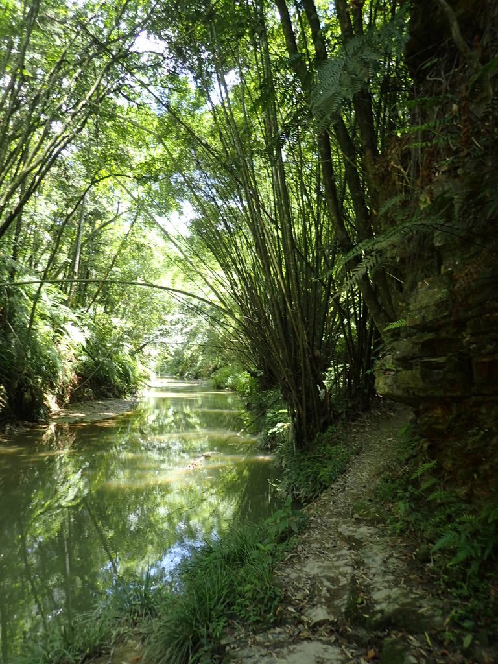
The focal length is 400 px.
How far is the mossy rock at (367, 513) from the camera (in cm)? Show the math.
Endpoints: (351, 508), (386, 519)
True size ≈ 19.8 cm
Apparent size = √((386 - 351)² + (519 - 508)²) = 37 px
Depth = focal length · true size / apparent size = 400 · 19.8 / 37 = 214.1 cm
